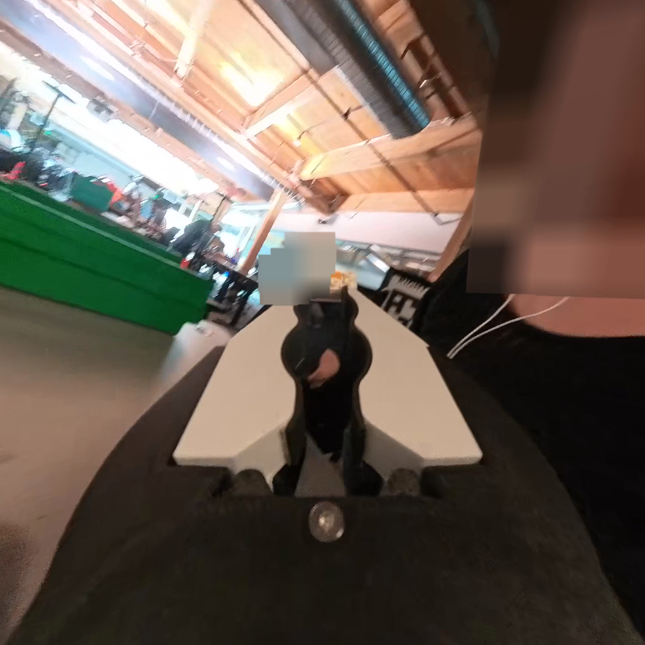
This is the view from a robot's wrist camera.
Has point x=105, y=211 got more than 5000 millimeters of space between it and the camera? nope
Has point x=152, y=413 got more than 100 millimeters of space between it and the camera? nope
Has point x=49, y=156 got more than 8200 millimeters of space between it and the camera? nope
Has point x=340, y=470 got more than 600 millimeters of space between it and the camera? nope
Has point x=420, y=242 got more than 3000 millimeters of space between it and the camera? yep
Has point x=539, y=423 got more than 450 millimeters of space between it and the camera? nope
